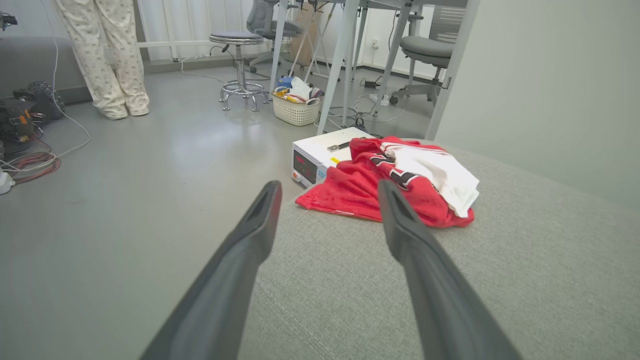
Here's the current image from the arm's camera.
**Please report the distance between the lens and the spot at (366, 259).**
Roughly 10.5 inches.

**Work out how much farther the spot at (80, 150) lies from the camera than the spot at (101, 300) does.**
Approximately 21.9 inches.

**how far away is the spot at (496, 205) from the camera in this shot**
13.5 inches, roughly.

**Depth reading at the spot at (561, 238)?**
About 11.4 inches from the camera.

